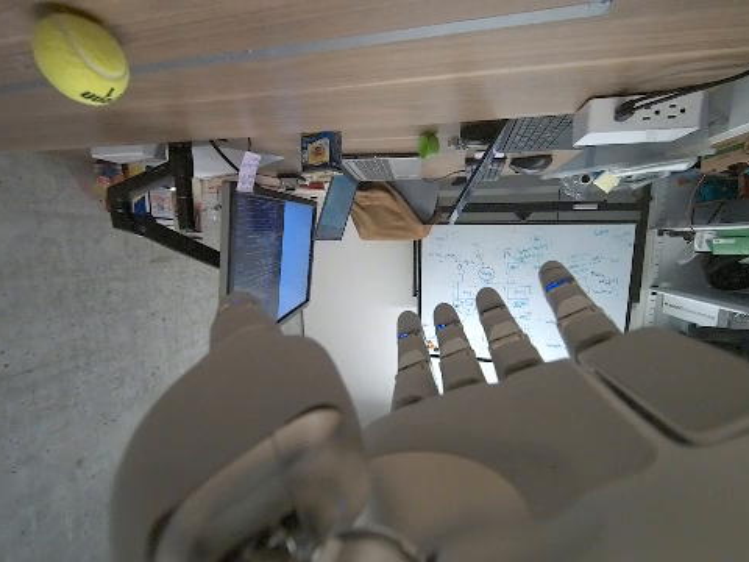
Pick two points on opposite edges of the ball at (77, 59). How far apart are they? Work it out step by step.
Actual span ≈ 6.6 cm
Endpoints: (52, 85), (107, 29)
Span in pixels = √((107 − 52)² + (85 − 29)²) = 78 px
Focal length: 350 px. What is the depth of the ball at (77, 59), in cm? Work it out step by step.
Distance from the camera = focal length × actual span / span in pixels = 350 × 6.6 / 78 = 29.6 cm
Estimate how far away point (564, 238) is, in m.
1.93
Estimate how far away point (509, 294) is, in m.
2.03
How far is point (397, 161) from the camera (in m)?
1.01
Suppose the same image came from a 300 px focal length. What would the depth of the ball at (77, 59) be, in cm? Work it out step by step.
Distance from the camera = focal length × actual span / span in pixels = 300 × 6.6 / 78 = 25.4 cm
